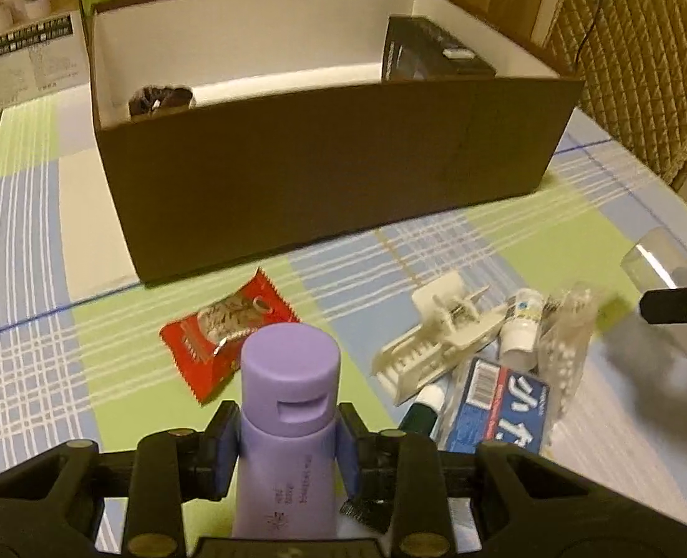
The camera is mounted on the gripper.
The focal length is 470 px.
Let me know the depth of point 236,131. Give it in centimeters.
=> 21.9
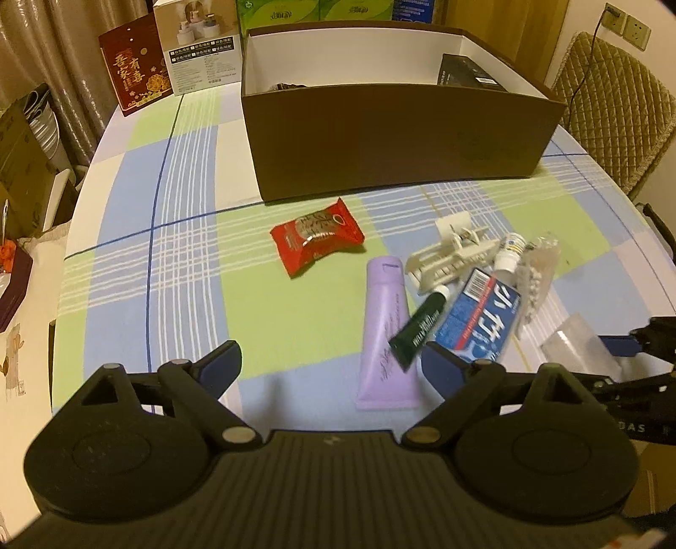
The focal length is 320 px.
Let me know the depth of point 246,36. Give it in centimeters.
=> 31.4
